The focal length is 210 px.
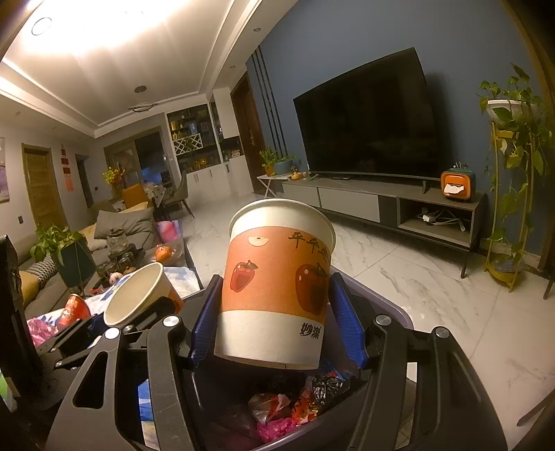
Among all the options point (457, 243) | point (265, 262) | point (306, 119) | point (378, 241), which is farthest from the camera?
point (306, 119)

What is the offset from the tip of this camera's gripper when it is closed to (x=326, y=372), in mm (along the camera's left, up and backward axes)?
(-96, -241, -203)

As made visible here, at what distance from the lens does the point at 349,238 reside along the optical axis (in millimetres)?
1585

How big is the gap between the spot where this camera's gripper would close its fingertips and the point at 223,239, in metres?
2.19

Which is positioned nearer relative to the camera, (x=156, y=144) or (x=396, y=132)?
(x=396, y=132)

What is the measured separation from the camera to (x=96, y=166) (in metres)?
3.60

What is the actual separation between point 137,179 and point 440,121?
5.40 metres

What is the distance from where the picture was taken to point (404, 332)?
0.06 meters

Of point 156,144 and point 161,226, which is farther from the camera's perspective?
point 156,144

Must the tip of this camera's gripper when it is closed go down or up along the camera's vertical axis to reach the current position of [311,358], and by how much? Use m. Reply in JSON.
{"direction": "down", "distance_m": 0.021}

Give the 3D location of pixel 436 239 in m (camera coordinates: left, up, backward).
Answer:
(-0.860, -0.068, -0.913)

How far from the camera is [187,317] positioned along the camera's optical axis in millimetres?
75

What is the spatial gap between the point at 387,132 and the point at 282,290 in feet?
4.92

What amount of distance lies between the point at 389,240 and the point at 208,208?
3.45 meters

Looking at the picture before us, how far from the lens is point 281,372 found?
13.49 inches

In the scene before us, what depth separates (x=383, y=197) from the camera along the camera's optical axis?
1196mm

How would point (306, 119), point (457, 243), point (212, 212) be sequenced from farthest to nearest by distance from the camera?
point (212, 212) > point (306, 119) > point (457, 243)

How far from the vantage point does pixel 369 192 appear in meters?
1.30

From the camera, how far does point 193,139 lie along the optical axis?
14.581 feet

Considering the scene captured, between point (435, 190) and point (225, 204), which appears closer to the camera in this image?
point (435, 190)

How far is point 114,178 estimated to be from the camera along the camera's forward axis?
2.86 m

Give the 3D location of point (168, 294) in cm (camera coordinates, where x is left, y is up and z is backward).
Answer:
(8.3, -5.2, -14.3)

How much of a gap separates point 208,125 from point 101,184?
3.00 meters

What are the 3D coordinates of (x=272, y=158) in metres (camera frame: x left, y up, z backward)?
(0.045, 0.925, -2.800)

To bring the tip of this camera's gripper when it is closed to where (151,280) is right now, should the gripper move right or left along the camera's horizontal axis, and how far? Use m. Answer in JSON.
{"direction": "left", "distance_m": 0.116}

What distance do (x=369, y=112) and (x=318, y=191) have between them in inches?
31.61

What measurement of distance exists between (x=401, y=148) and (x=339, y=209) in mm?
684
